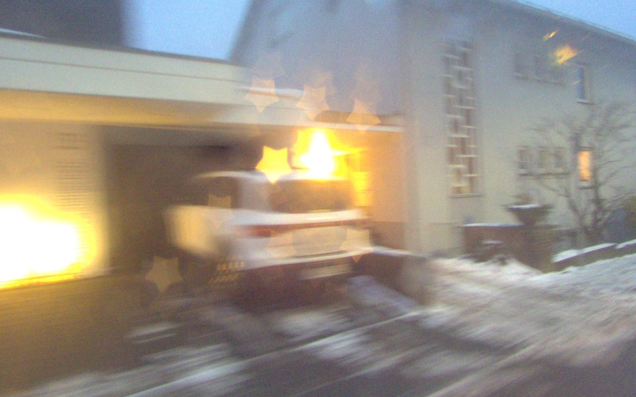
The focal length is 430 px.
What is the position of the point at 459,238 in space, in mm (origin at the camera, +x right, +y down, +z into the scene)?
(3546, 974, 11100)

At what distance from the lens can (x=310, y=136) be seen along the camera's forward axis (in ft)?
34.6

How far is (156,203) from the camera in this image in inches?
369

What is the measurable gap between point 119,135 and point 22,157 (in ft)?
6.64

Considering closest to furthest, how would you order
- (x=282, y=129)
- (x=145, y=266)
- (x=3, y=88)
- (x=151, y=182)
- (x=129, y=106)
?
(x=3, y=88), (x=129, y=106), (x=145, y=266), (x=282, y=129), (x=151, y=182)

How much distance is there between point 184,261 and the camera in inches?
307

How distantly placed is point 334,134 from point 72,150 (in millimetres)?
5855

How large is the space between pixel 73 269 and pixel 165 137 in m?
3.13

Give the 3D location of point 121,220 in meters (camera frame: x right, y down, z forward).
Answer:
(-4.12, 0.45, 8.95)

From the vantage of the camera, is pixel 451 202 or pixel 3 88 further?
pixel 451 202

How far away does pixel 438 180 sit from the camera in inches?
429

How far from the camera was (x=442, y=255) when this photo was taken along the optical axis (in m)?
10.8

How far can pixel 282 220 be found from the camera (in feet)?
16.5

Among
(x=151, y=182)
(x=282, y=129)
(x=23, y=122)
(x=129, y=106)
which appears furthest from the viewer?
(x=151, y=182)

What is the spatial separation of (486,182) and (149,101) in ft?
30.6

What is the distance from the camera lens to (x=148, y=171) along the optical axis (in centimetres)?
926

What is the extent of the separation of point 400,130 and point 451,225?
106 inches

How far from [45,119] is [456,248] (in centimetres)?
920

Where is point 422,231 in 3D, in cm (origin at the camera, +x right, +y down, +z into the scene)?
(251, 75, 1057)

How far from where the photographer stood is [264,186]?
525cm

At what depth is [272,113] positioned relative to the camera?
773 cm

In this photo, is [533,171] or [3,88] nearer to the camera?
[3,88]

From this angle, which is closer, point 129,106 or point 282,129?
point 129,106
